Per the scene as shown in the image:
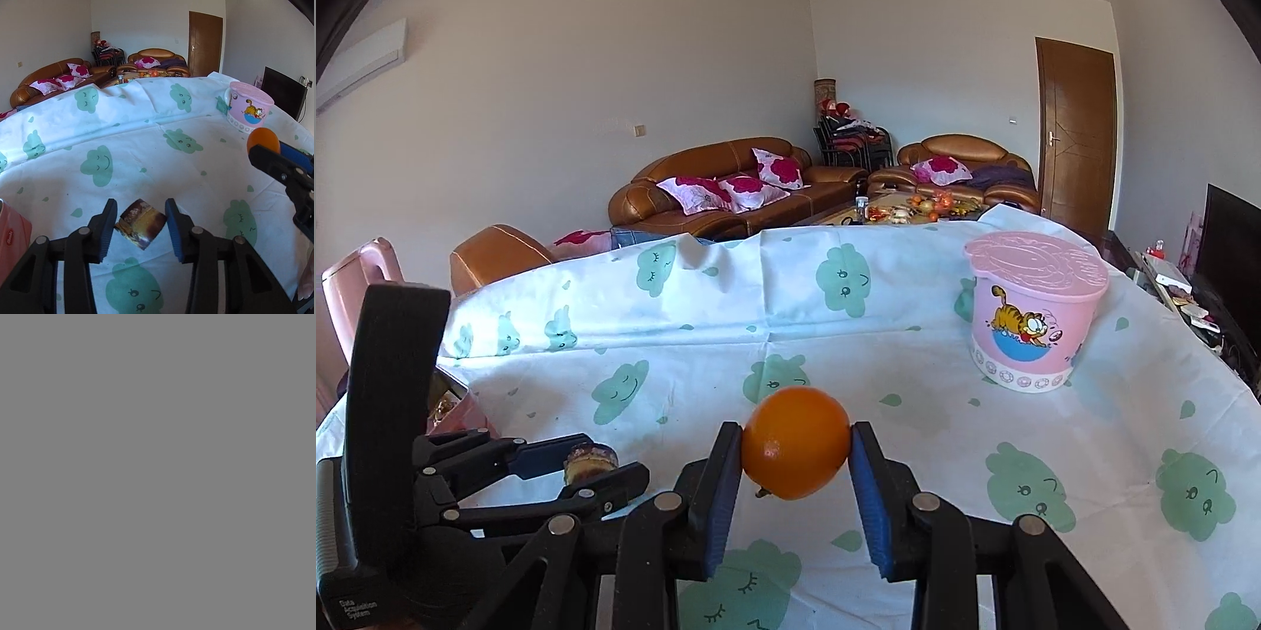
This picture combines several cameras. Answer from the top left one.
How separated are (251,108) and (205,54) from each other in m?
4.064

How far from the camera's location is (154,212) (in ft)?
0.325

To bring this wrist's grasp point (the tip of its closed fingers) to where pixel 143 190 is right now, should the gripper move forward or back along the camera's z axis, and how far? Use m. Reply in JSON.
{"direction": "forward", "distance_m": 0.027}

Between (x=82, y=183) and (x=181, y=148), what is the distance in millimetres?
139

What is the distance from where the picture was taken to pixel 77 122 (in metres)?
0.209

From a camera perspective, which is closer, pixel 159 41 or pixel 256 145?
pixel 256 145

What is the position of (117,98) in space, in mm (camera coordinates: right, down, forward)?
(-64, -98, 229)

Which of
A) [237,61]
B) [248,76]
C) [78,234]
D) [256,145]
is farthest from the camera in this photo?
[237,61]

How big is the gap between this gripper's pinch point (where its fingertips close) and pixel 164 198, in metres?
0.031

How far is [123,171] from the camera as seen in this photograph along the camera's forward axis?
0.566ft

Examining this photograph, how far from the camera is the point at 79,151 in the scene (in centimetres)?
19.4

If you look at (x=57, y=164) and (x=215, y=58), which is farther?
(x=215, y=58)

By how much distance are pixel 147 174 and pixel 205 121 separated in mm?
172

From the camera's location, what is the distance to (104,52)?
2728mm

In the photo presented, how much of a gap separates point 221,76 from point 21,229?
52.8 cm

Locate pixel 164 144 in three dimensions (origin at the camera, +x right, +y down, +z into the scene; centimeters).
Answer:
(1.0, -1.8, 21.2)

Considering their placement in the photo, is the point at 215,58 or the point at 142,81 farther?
the point at 215,58

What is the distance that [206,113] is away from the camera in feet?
0.962

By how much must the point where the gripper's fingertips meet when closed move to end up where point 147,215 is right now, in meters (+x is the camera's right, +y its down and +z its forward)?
(0.009, -0.002, -0.032)

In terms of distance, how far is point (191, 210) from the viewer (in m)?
0.139

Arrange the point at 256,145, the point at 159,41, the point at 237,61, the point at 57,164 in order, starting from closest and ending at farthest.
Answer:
1. the point at 256,145
2. the point at 57,164
3. the point at 237,61
4. the point at 159,41

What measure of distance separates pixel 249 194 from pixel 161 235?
0.396ft

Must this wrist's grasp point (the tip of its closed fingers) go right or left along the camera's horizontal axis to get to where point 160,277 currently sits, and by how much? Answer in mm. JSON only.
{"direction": "right", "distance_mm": 20}

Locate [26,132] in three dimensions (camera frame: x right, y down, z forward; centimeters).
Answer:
(-22.0, -4.6, 17.5)

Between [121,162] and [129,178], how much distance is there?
0.028 meters

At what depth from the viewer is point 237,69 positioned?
258.2 centimetres

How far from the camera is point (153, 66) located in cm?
268.2
